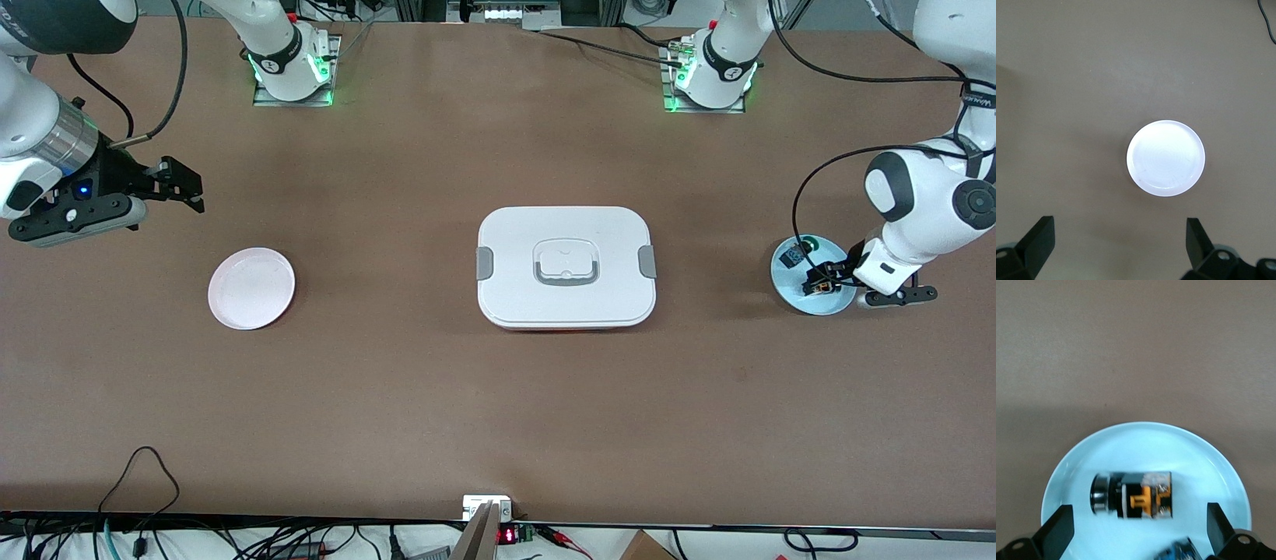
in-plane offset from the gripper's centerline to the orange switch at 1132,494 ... 0.8 cm to the left, 0.3 cm up
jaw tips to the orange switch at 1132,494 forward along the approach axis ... 1.6 cm
